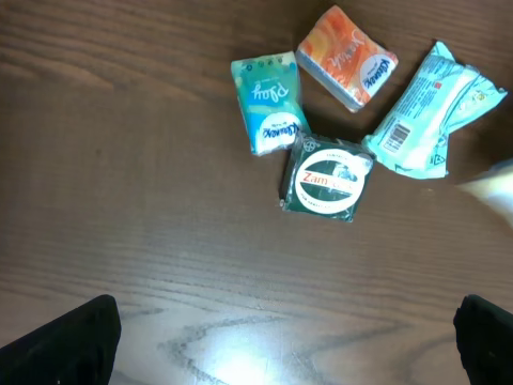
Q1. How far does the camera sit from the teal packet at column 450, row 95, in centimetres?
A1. 28.9 centimetres.

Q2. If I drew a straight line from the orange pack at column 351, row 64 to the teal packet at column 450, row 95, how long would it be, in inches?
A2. 3.5 inches.

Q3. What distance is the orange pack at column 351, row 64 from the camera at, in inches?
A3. 11.2 inches.

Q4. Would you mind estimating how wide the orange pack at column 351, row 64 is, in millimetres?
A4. 74 millimetres.

